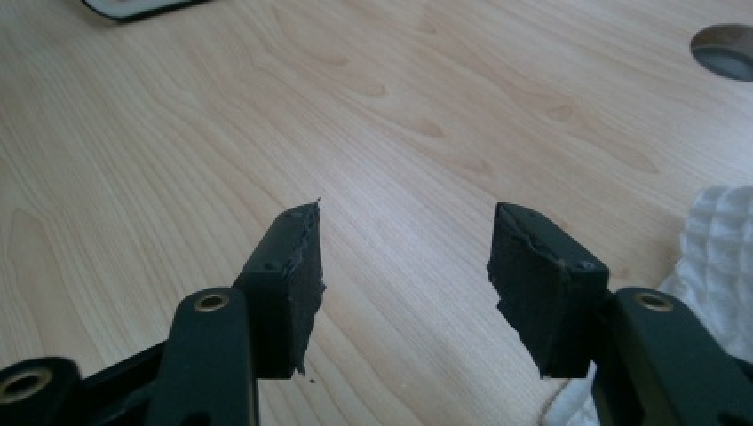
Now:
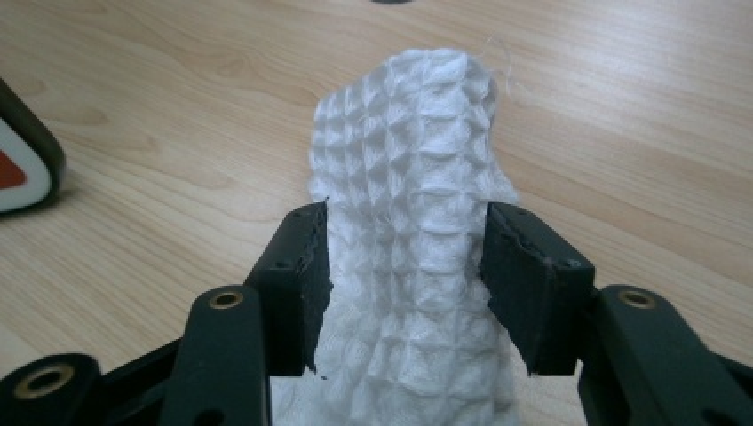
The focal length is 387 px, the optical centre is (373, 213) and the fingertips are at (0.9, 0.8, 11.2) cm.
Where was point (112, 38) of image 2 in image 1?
[442, 58]
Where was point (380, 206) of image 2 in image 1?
out of view
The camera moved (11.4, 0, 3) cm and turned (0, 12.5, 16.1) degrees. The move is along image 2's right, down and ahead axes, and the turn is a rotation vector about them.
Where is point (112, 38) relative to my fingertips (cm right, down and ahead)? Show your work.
In image 1: (442, 58)
Lens distortion: small
Corrected for the turn = (442, 58) rotated by (0, -12.5, -16.1) degrees = (313, 57)
Disparity in x = 313 - 112 = 201 px
Pixels from centre = 313 - 373 = -60 px
Depth = (focal length × move right - pixels from centre × move ahead) / disparity = (387 × 11.4 - (-60) × 3) / 201 = (4411.8 - (-180)) / 201 = 4591.8 / 201 = 22.8 cm
Right of the camera ≈ -15.6 cm
Down from the camera ≈ -10.5 cm
From the fingertips = (right, down, depth) - fingertips = (-15.6, -10.5, 22.8) - (0.9, 0.8, 11.2) = (-16.5, -11.3, 11.6) cm
Would closing now pinch that exact spot? no
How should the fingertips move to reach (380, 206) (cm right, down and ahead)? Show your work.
In image 1: out of view, so can't triangulate
Estimated depth ≈ 10.8 cm
Right of the camera = (x - centre x) × depth / focal length = (380 - 373) × 10.8 / 387 = 0.2 cm
Down from the camera = (y - centre y) × depth / focal length = (206 - 213) × 10.8 / 387 = -0.2 cm
From the fingertips = (right, down, depth) - fingertips = (0.2, -0.2, 10.8) - (0.9, 0.8, 11.2) = (-0.7, -1.0, -0.4) cm
Would closing now pinch that exact spot? maybe
